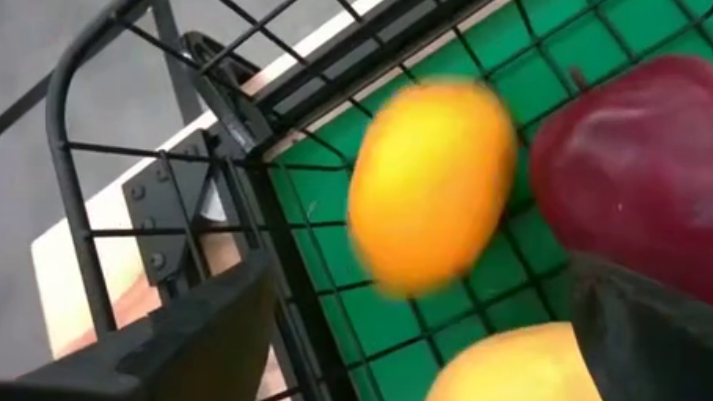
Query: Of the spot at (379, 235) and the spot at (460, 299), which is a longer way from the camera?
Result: spot at (460, 299)
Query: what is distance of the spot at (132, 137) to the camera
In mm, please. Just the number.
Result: 1497
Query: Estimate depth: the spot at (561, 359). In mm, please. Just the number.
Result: 145
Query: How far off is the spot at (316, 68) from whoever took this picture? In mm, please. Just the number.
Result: 236
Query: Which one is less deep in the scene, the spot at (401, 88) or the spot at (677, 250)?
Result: spot at (677, 250)
